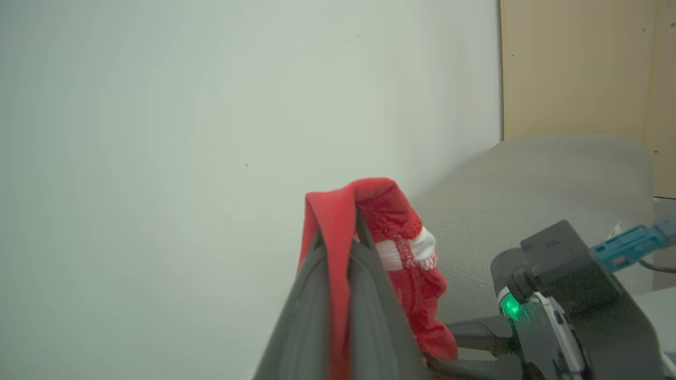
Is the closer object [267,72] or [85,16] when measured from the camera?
[85,16]

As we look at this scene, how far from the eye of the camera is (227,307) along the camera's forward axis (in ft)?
2.021

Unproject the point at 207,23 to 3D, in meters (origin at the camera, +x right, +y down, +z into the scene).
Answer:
(-0.265, -0.361, 0.501)

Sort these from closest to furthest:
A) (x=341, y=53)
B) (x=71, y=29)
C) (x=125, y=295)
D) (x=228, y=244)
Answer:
(x=71, y=29) → (x=125, y=295) → (x=228, y=244) → (x=341, y=53)

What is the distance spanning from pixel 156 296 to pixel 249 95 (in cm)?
47.5

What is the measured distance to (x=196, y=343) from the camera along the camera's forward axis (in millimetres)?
578

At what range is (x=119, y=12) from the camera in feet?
1.339

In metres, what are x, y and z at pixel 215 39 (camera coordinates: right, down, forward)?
(-0.255, -0.337, 0.515)

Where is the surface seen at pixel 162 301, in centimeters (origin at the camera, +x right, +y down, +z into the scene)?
(-36.8, 20.8, 52.3)

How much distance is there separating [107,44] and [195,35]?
0.150 metres

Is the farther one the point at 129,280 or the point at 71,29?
the point at 129,280

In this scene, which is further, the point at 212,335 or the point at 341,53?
the point at 341,53

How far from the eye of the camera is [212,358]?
0.607m

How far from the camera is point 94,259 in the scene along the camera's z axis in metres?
0.440

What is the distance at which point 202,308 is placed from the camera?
1.893 feet

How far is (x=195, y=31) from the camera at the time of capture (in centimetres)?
48.9

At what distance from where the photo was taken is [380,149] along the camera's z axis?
87.0cm

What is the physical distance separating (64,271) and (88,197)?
13.3 centimetres

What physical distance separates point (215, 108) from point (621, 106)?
1261 mm

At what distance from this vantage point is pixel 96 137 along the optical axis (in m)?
0.418

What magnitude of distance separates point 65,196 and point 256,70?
435mm

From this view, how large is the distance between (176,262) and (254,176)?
251 millimetres

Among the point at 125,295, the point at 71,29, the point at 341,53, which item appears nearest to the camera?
the point at 71,29
